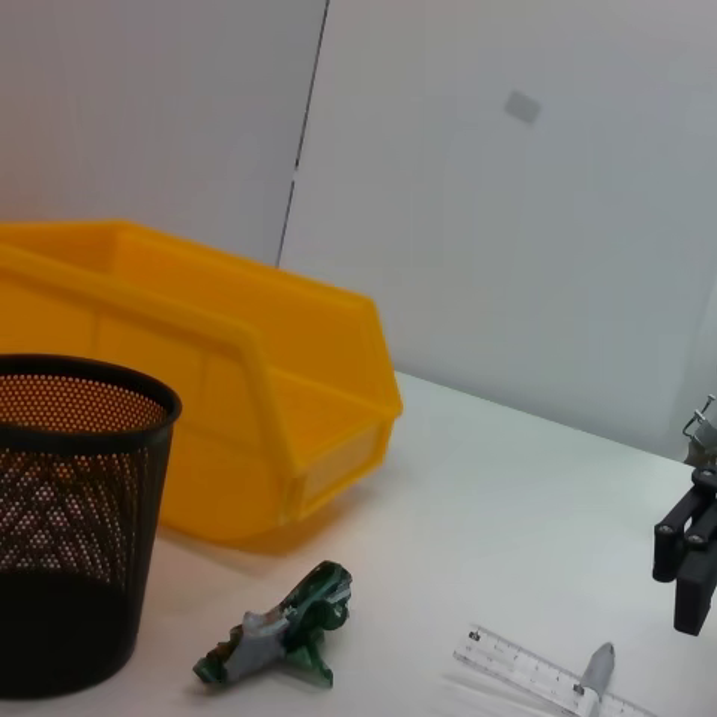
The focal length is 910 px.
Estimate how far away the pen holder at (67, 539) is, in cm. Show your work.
Physical size ≈ 12.7 cm
Edges: (91, 360), (91, 686)
Size in pixels = 686 - 360 = 326 px
Distance = focal length * physical size / size in pixels = 910 * 12.7 / 326 = 35.5 cm
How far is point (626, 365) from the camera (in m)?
0.858
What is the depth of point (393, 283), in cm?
88.9
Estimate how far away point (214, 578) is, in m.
0.446
